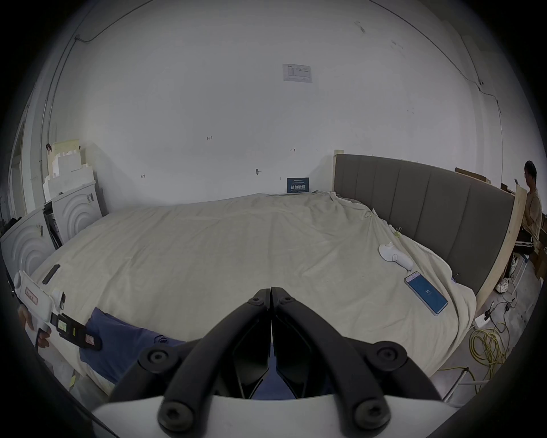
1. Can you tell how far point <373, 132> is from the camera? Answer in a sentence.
The depth is 1.137 meters.
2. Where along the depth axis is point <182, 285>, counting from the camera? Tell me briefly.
Depth: 0.374 meters.
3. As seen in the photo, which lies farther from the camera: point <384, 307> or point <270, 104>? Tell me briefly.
Looks like point <270, 104>.
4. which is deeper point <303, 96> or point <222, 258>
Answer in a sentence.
It would be point <303, 96>.
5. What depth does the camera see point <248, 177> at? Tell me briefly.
Somewhere near 1.189 meters.
